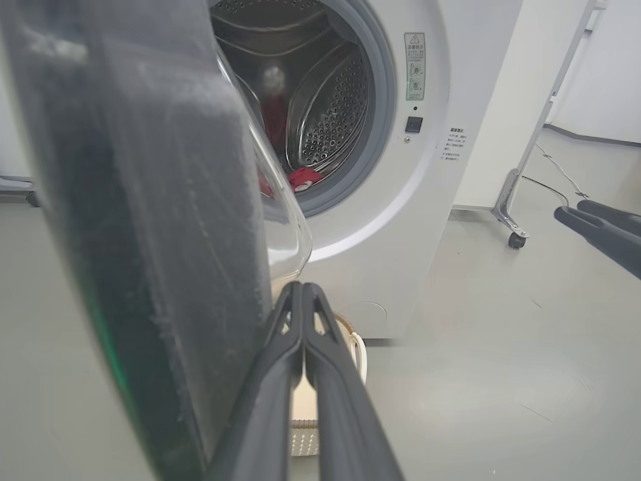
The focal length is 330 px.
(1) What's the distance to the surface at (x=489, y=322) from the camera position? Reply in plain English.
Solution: The z-distance from the camera to the surface at (x=489, y=322) is 79.3 cm.
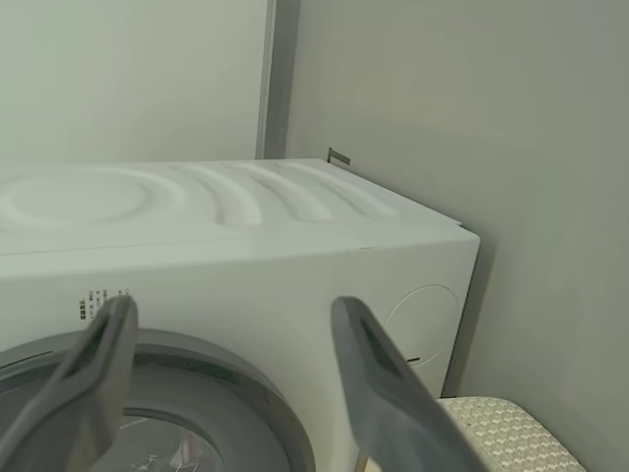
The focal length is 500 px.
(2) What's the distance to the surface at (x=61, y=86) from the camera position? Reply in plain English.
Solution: The z-distance from the camera to the surface at (x=61, y=86) is 81.1 cm.
